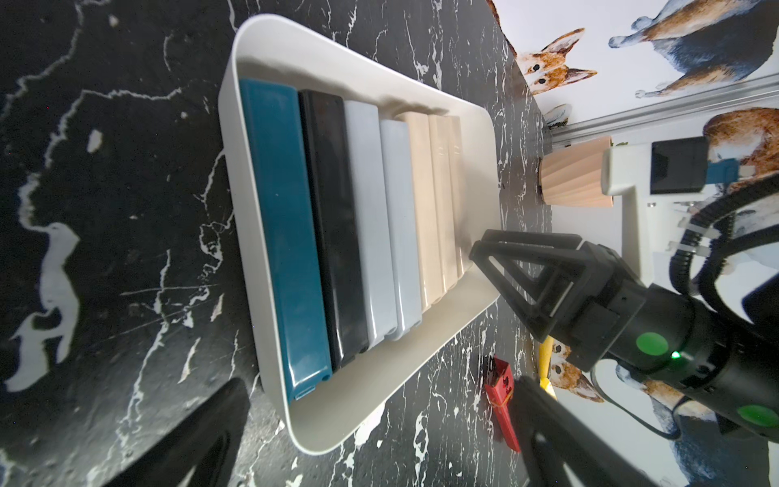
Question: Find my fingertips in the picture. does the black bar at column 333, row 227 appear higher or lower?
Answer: higher

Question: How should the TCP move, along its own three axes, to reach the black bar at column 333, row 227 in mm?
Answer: 24 to the left, then 31 up, then 61 forward

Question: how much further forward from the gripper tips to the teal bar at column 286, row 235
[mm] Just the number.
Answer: 45

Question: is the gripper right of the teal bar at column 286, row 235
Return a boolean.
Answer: true

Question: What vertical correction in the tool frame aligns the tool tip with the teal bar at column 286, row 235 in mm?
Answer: 35 up

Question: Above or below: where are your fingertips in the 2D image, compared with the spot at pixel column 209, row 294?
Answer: below

